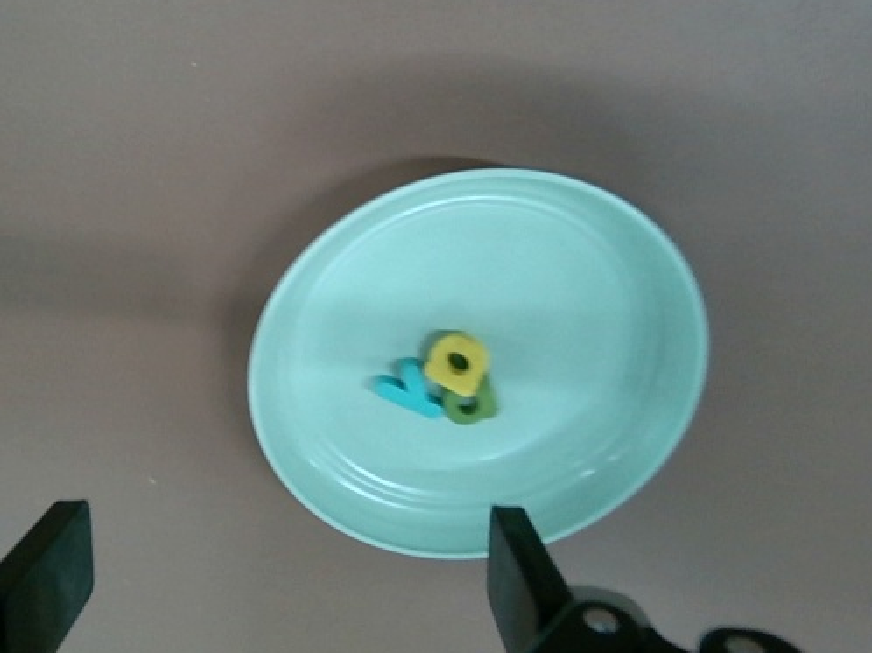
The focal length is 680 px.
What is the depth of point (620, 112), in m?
0.274
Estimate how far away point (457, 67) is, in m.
0.265
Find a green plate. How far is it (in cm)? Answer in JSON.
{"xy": [564, 291], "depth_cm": 29.9}
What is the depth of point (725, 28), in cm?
26.2
